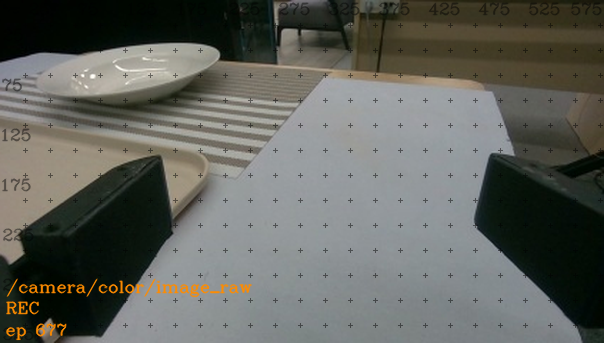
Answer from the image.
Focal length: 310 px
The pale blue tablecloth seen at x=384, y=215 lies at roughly 207 millimetres from the camera.
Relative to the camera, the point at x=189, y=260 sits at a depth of 183 millimetres.
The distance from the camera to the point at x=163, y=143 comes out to 297 millimetres.
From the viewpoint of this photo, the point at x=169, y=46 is 472 millimetres away.
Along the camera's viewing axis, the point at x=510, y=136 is 1686 millimetres out.
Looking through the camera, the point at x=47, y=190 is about 235 millimetres away.
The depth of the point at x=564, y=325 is 142 millimetres.
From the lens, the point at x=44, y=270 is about 55 millimetres away.
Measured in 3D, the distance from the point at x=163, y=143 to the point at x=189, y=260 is 154 millimetres.
